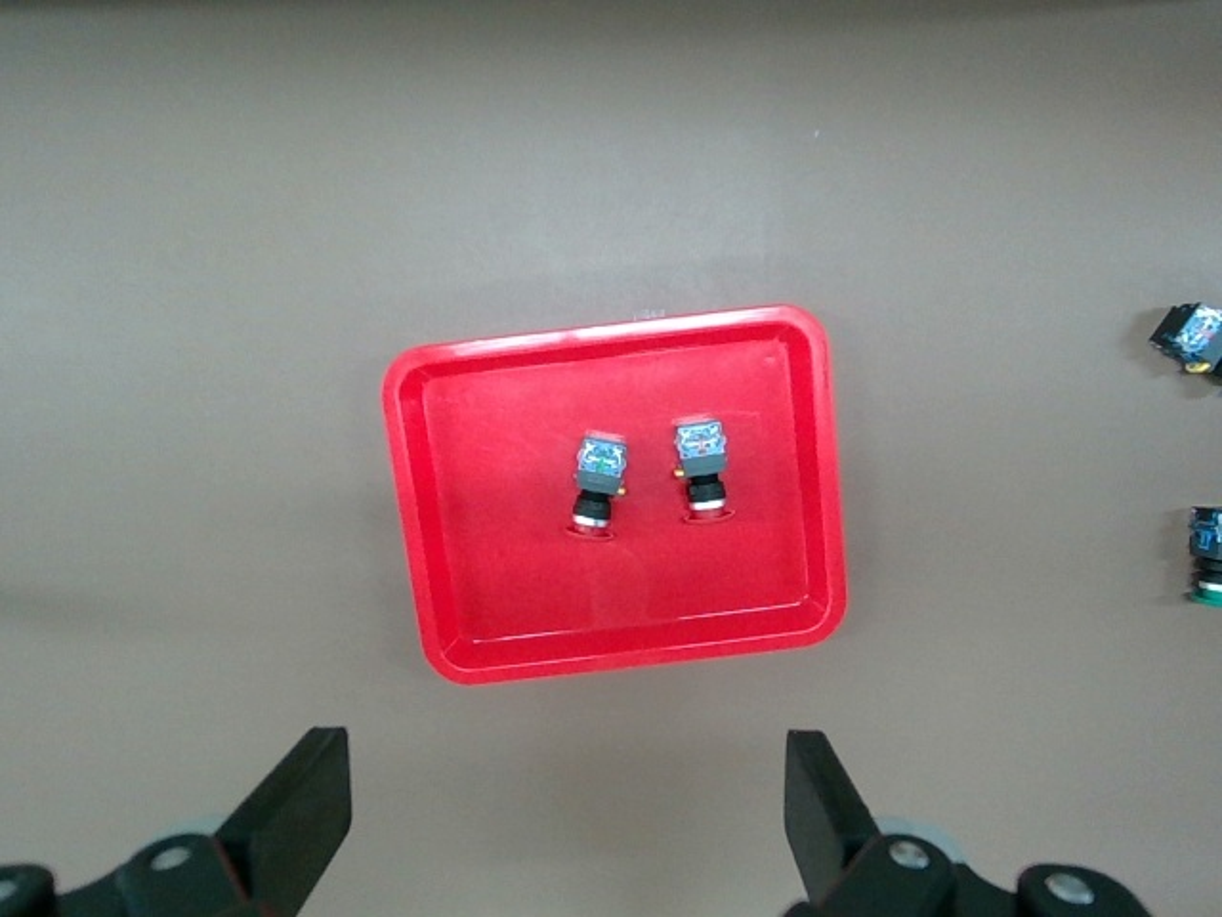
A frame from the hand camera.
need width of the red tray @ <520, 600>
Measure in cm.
Approx. 33.0cm
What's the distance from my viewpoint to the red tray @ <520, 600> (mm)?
Approx. 597mm
